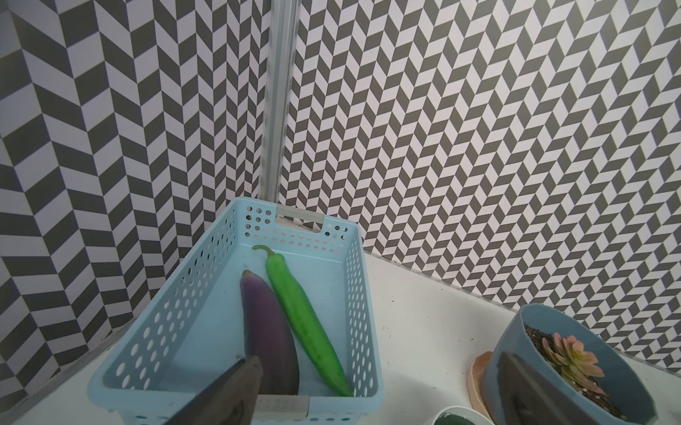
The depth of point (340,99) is 45.1 centimeters.
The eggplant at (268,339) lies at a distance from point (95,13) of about 31.0 centimeters.
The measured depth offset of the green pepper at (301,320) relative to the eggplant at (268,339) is 4.4 centimeters.
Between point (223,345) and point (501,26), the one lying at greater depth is point (501,26).
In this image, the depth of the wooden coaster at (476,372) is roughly 32.4 centimeters.
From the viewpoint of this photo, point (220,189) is 44.6 centimeters away.
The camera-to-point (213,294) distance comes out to 35.3 centimeters.
